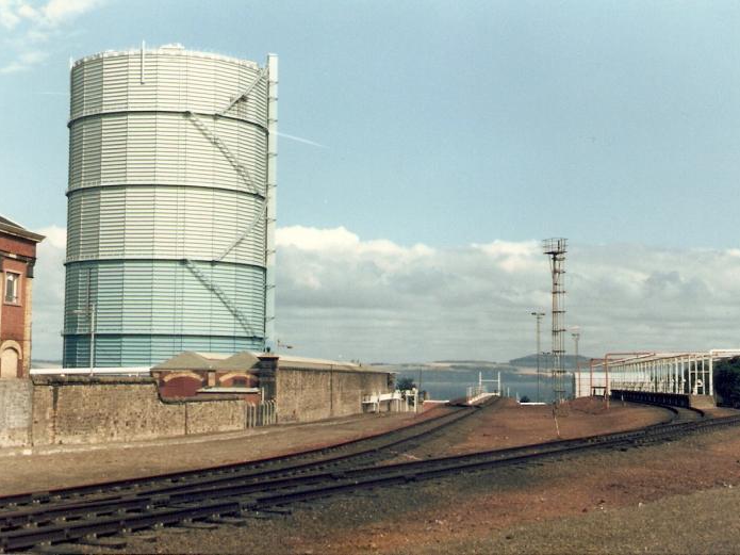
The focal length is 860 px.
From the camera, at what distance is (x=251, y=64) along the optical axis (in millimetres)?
58324

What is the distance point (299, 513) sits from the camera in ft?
45.8

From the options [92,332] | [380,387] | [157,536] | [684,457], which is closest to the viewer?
[157,536]

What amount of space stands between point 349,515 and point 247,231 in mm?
43087

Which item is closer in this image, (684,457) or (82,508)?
(82,508)

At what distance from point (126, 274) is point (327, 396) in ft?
47.6

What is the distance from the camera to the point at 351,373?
62.0 meters

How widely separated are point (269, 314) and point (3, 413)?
1289 inches

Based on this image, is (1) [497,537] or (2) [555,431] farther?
(2) [555,431]

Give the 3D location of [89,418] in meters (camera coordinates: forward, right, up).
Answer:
(30.22, -9.75, -4.90)

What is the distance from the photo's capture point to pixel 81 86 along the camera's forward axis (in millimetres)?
56320

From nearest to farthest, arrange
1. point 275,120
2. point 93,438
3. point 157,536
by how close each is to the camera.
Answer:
point 157,536
point 93,438
point 275,120

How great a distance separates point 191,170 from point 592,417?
2818cm

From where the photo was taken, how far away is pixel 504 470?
19.8 m

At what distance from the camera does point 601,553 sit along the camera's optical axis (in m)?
11.6

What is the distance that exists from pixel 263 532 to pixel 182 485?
5.04m

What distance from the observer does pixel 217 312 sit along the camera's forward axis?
54453 millimetres

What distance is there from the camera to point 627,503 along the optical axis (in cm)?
1589

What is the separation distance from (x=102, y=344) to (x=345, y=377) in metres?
16.4

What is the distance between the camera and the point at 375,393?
70.9 m

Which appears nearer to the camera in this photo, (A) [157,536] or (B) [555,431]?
(A) [157,536]

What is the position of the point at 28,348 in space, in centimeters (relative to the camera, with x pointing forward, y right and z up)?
(3306, -1300, -272)

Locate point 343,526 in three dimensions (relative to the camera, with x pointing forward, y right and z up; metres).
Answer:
(13.34, -0.41, -3.86)
